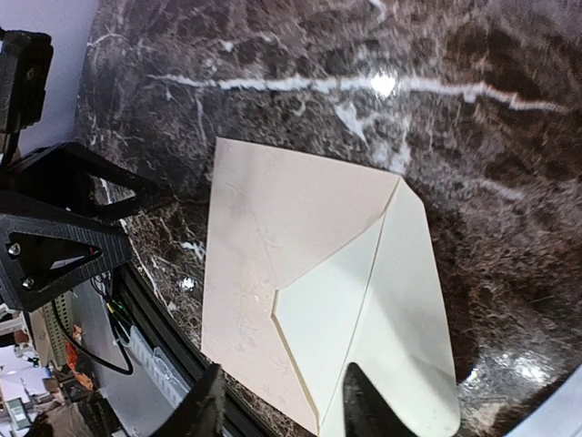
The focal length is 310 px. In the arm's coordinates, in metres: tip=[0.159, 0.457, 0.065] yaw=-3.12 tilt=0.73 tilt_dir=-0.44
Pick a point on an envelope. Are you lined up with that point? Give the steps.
Envelope: at (322, 284)
Going straight down, the gripper lands at: (357, 319)
Offset right in the image ≈ -0.019 m
Offset up in the image ≈ 0.013 m
Image right, in the arm's axes = (cos(yaw), sin(yaw)) = (cos(-3.12), sin(-3.12)) = (-1.000, -0.022)
Image up, in the arm's axes = (-sin(yaw), cos(yaw)) = (0.022, -1.000)
Move = offset right * image right + offset up * image up = -0.019 * (-1.000, -0.022) + 0.013 * (0.022, -1.000) = (0.019, -0.013) m
Goal = tip + move = (0.159, 0.457) + (0.019, -0.013) = (0.178, 0.444) m
Distance to move = sqrt(0.019^2 + (-0.013)^2) = 0.023 m
Lined up (within 0.02 m)? 0.023 >= 0.02, so no
